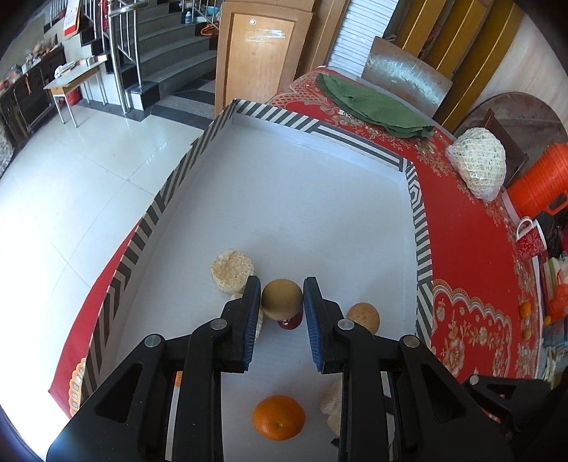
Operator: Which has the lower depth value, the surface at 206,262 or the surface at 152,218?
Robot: surface at 152,218
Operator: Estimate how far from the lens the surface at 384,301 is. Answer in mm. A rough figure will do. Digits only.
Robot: 169
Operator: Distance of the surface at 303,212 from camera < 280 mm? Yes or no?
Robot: Yes
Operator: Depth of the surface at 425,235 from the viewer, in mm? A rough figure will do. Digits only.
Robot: 172
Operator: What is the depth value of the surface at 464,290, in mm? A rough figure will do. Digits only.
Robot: 198
